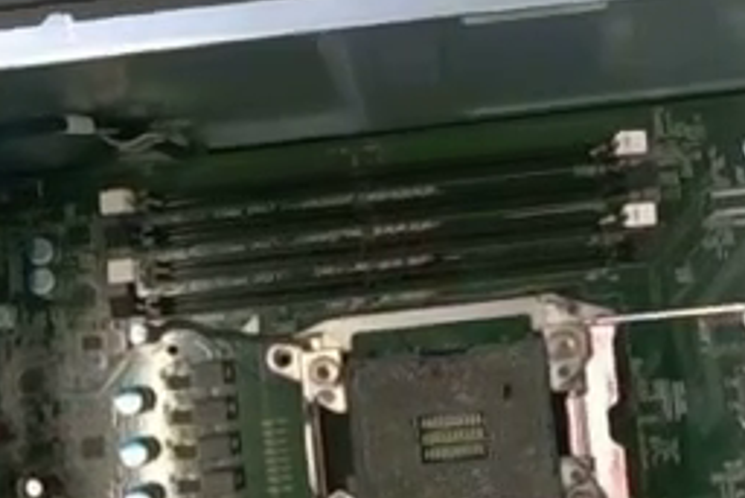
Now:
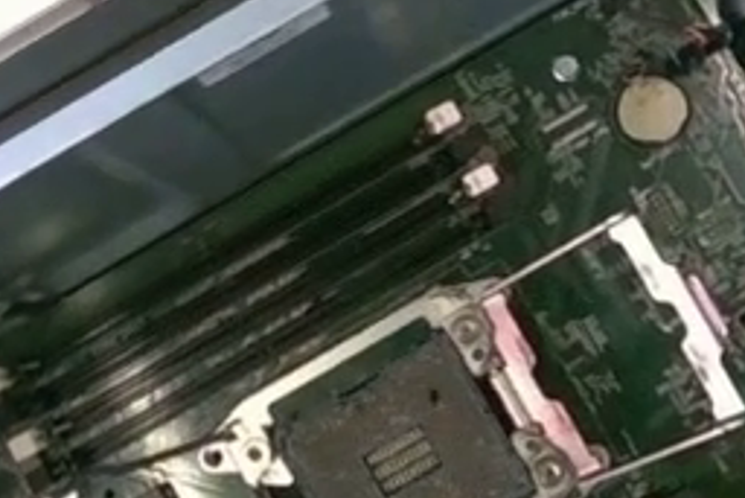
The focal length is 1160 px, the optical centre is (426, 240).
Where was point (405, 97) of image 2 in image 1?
[600, 109]
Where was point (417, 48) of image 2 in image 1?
[633, 70]
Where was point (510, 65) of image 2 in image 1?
[707, 122]
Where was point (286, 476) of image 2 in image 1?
[341, 404]
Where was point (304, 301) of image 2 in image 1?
[425, 253]
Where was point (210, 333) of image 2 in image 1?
[329, 245]
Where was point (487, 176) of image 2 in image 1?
[647, 214]
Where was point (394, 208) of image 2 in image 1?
[545, 205]
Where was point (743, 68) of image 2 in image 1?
out of view
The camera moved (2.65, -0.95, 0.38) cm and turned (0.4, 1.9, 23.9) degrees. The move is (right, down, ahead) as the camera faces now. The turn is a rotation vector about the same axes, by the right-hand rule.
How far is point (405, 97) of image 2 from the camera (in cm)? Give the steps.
In image 1: (600, 109)
Lens distortion: small
Without the rotation = (600, 109) rotated by (-0.4, -1.9, -23.9) degrees = (496, 66)
Disparity in x = 496 - 405 = 91 px
Pixels from centre = 496 - 426 = 70 px
Depth = (focal length × move right - pixels from centre × move ahead) / disparity = (1160 × 2.65 - 70 × 0.38) / 91 = (3074 - 26.6) / 91 = 3047.4 / 91 = 33.5 cm
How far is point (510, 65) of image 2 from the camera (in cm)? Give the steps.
In image 1: (707, 122)
Lens distortion: small
Without the rotation = (707, 122) rotated by (-0.4, -1.9, -23.9) degrees = (598, 36)
Disparity in x = 598 - 510 = 88 px
Pixels from centre = 598 - 426 = 172 px
Depth = (focal length × move right - pixels from centre × move ahead) / disparity = (1160 × 2.65 - 172 × 0.38) / 88 = (3074 - 65.36) / 88 = 3008.64 / 88 = 34.2 cm
